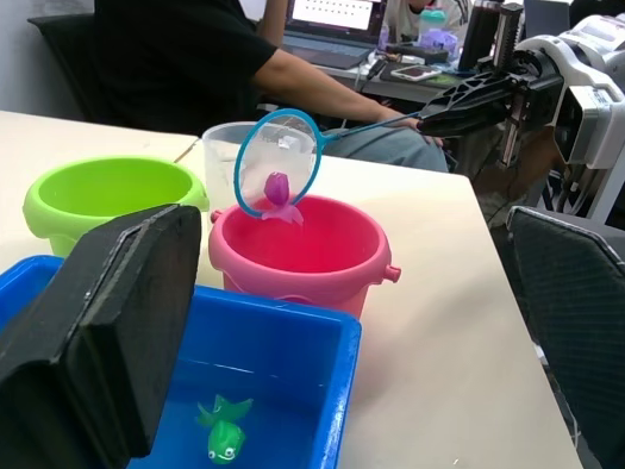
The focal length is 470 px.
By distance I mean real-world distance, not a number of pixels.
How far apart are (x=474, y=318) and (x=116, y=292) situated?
36.5 cm

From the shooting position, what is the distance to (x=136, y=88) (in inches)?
35.31

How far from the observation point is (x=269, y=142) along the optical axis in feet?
1.038

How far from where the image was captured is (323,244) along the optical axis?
1.145 ft

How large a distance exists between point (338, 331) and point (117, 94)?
825 mm

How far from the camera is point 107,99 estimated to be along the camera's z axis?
0.918 meters

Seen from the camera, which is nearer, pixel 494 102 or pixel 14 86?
pixel 494 102

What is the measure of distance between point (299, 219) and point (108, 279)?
0.923 feet

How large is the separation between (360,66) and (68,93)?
0.686 metres

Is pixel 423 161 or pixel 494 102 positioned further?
pixel 423 161

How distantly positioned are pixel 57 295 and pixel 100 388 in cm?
1.3

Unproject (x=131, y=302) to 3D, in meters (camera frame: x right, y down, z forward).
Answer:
(-0.024, 0.009, 0.062)

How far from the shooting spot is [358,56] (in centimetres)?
127.0

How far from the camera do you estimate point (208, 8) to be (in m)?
0.857

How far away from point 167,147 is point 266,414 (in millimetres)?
544

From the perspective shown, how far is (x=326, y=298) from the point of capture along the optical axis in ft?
0.882

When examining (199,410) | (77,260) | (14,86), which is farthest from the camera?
(14,86)

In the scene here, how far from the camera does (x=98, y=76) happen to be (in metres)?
0.903

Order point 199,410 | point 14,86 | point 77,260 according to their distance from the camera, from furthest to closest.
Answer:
point 14,86
point 199,410
point 77,260

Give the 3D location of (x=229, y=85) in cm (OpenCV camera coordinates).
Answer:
(-16.0, -28.6, 89.8)

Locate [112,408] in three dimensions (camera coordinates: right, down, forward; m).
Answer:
(-0.027, 0.024, 0.063)

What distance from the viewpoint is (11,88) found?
79.9 centimetres

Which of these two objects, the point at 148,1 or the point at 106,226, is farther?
the point at 148,1
